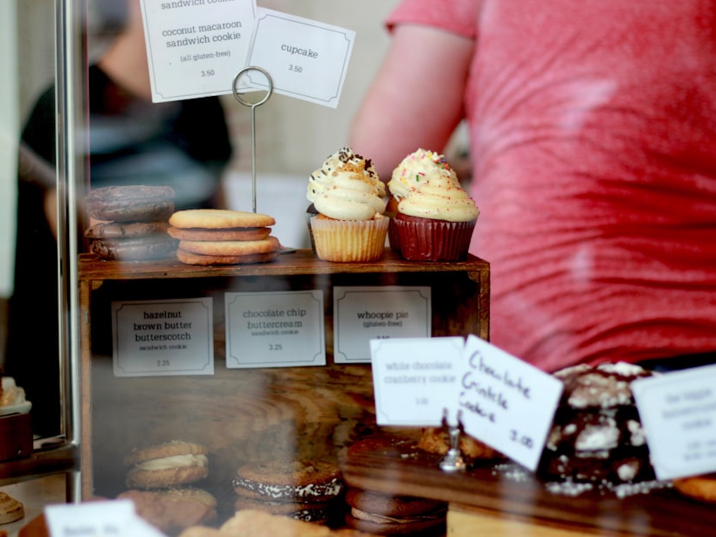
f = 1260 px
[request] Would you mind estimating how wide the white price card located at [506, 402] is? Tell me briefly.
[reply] About 2.7 in, judging by the image.
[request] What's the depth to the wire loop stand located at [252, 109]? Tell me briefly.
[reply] Maybe 39.2 in.
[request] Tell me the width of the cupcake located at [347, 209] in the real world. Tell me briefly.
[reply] 2.3 in, roughly.
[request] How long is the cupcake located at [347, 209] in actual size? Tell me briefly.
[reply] 3.5 in end to end.
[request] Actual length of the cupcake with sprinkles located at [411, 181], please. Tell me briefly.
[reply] Maybe 3.3 in.
